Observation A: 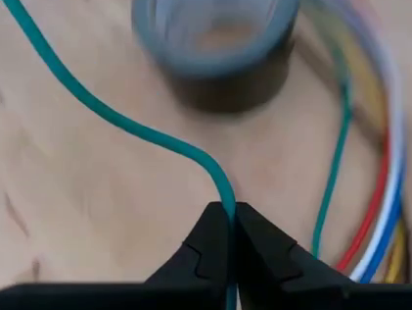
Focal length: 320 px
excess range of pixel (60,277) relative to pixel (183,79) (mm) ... 47
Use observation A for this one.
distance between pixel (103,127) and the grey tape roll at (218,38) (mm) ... 125
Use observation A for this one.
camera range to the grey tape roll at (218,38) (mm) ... 274
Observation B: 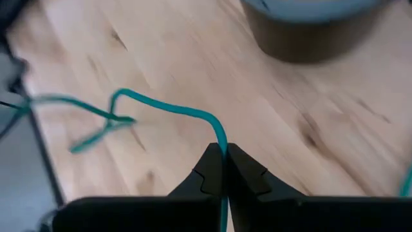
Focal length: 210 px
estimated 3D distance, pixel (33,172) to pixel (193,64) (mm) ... 294
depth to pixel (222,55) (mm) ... 210
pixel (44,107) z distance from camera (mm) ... 317
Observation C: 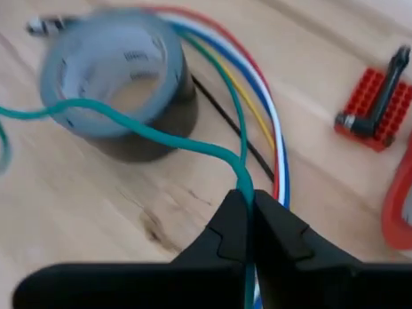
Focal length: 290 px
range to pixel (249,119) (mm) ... 265
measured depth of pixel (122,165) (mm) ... 270
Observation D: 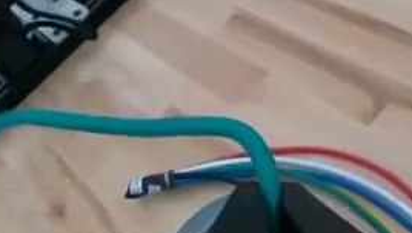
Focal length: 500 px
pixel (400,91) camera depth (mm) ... 364
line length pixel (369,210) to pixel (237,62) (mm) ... 183
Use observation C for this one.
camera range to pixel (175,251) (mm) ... 241
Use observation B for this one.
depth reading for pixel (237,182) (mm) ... 79
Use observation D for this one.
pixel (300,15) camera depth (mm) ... 448
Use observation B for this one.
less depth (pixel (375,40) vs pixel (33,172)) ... pixel (375,40)
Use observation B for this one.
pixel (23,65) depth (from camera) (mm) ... 352
